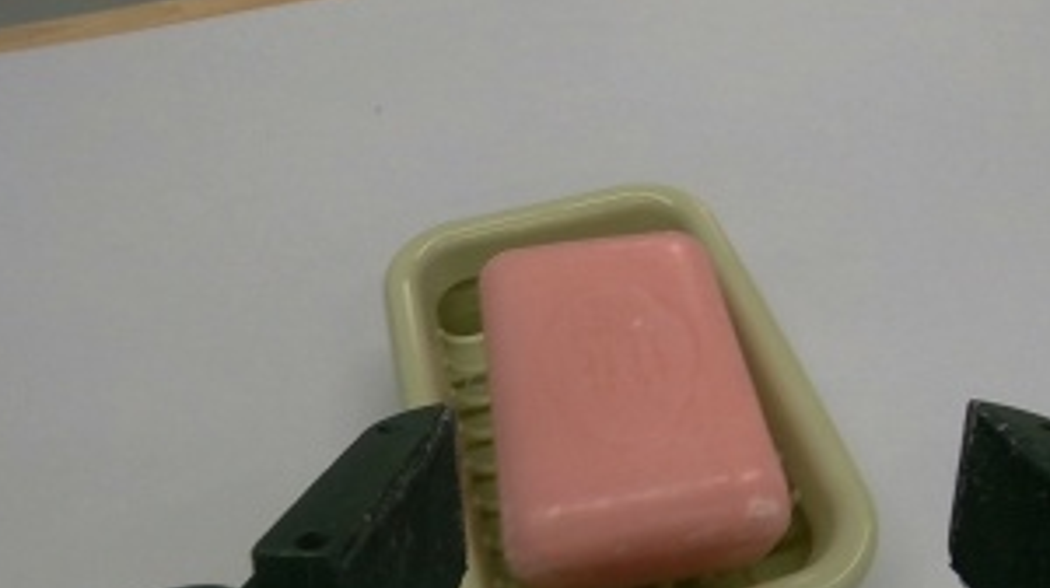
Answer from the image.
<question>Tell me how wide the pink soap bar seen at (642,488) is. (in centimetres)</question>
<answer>5.1 cm.</answer>
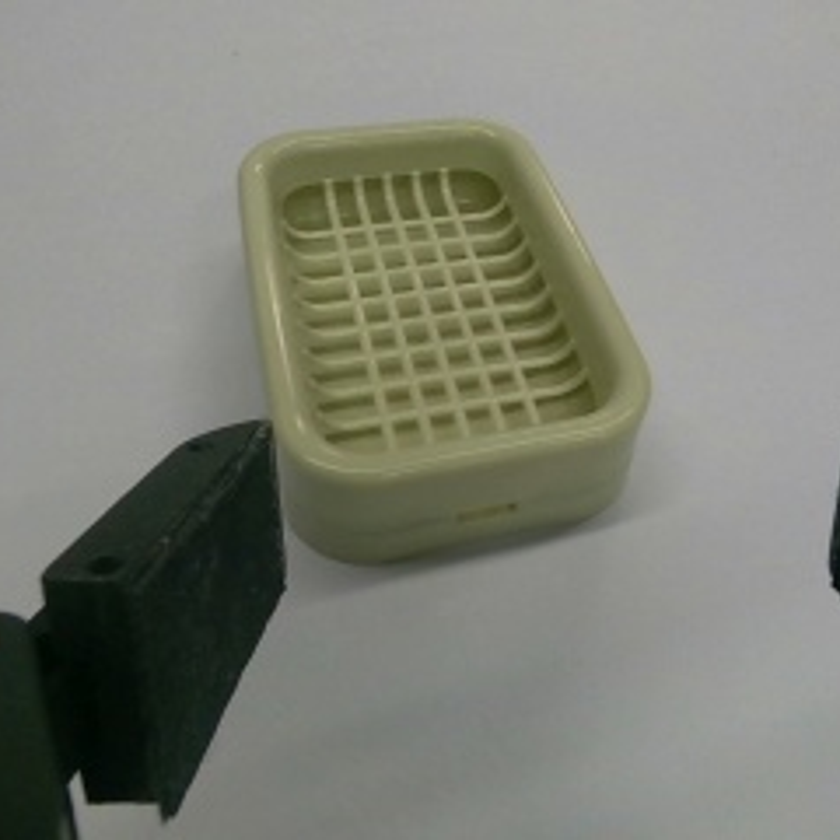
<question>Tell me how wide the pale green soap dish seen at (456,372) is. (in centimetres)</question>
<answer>8.4 cm.</answer>
